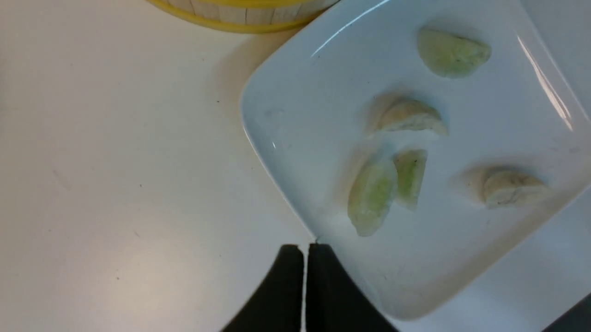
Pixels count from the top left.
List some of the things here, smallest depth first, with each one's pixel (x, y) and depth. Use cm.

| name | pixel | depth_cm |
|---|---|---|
| banana slice | [414, 115] | 30.9 |
| banana slice | [372, 193] | 31.0 |
| white plastic tray | [309, 111] | 31.8 |
| banana slice | [447, 55] | 31.9 |
| banana slice | [410, 166] | 32.2 |
| banana slice | [503, 188] | 32.4 |

